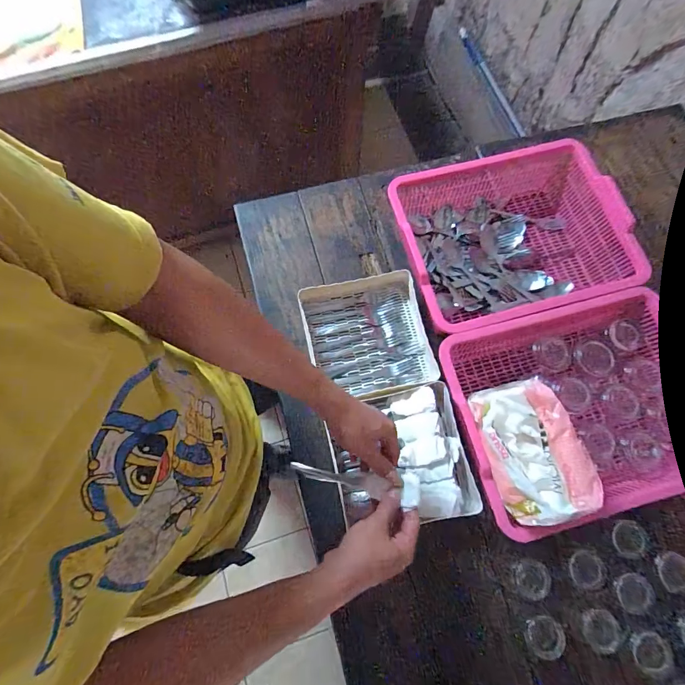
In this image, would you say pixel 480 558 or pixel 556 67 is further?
pixel 556 67

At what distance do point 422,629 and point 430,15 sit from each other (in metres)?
2.50

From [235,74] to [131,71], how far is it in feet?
0.75

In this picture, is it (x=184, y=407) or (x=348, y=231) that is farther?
(x=348, y=231)

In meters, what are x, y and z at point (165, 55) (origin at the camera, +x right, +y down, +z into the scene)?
(-0.393, -0.638, 0.827)

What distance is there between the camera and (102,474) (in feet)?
0.79

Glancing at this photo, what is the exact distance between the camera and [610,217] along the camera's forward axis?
70.8 centimetres

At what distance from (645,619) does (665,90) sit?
49.58 inches

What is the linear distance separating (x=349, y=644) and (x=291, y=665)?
0.76 meters

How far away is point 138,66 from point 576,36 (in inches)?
51.52

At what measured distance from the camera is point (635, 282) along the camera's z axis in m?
0.63

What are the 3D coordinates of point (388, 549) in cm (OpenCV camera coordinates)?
(5.5, 24.9, 44.8)

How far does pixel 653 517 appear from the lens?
21.12 inches

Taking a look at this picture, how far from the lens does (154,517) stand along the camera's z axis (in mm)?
294

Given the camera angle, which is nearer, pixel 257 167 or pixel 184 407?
pixel 184 407

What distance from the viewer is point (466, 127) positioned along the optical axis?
1752 mm

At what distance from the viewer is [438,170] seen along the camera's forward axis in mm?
680

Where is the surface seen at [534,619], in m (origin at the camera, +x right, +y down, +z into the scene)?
(0.264, 0.380, 0.510)

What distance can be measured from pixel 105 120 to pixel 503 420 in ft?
3.67

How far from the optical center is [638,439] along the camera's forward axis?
58.7 cm

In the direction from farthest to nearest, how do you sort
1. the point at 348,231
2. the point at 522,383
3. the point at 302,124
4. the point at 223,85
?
the point at 302,124, the point at 223,85, the point at 348,231, the point at 522,383

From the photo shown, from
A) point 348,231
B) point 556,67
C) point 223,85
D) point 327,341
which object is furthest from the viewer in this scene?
point 556,67

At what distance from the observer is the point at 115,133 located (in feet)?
3.11
